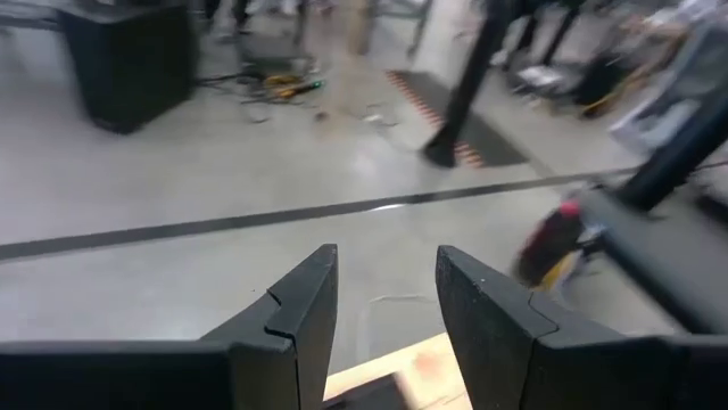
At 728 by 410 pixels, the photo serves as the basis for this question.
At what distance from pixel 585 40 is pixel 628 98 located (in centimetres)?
74.0

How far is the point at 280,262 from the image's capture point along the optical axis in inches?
59.96

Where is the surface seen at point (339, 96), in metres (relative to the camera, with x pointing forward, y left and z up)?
(2.770, 0.179, 0.800)

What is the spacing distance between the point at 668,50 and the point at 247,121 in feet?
11.16

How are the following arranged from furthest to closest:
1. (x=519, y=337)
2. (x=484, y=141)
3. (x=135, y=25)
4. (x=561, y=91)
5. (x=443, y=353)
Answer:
(x=561, y=91)
(x=484, y=141)
(x=135, y=25)
(x=443, y=353)
(x=519, y=337)

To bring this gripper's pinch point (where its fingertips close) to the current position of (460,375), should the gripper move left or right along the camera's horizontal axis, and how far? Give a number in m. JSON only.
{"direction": "right", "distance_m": 0.101}

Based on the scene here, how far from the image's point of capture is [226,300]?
1.34 m

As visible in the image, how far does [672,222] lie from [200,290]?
1.35m

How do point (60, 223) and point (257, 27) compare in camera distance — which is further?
point (257, 27)

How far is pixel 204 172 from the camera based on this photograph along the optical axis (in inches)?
72.70

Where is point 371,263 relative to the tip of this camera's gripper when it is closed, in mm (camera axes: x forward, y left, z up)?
(1519, -25, -246)

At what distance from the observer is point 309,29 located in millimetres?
3591

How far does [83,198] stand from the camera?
155.9cm

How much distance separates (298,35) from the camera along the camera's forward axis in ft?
9.88

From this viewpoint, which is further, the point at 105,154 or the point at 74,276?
the point at 105,154

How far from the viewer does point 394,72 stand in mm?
3333

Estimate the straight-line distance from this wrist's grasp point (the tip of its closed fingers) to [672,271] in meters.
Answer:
0.45

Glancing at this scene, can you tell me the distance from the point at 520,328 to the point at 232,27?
3213 millimetres

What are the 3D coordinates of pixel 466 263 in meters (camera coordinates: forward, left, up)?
(0.091, -0.025, -0.015)

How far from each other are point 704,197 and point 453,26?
478.1cm

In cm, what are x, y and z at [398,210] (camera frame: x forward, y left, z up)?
(194.0, -18.5, -3.6)

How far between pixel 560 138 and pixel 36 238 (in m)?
3.40

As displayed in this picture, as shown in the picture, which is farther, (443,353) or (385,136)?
(385,136)

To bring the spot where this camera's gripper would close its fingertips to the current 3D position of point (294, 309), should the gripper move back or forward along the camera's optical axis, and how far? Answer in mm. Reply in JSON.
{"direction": "back", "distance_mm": 41}

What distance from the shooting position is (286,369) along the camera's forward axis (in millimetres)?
55

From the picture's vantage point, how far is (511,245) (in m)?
1.91

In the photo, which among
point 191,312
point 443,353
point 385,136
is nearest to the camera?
point 443,353
